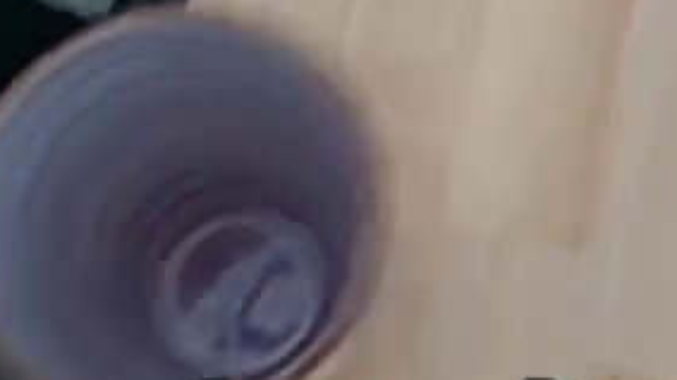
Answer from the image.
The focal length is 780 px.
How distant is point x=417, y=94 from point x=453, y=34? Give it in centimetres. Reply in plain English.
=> The real-world distance between point x=453, y=34 and point x=417, y=94 is approximately 2.4 cm.
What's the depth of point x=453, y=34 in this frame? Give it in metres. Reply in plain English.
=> The distance from the camera to point x=453, y=34 is 0.262 m.
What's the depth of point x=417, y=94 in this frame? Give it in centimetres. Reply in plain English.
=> Point x=417, y=94 is at a depth of 25.6 cm.
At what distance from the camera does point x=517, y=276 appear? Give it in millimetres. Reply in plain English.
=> Point x=517, y=276 sits 237 mm from the camera.
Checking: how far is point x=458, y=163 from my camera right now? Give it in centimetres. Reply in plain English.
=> The camera sees point x=458, y=163 at a depth of 24.8 cm.
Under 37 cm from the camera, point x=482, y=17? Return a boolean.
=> True
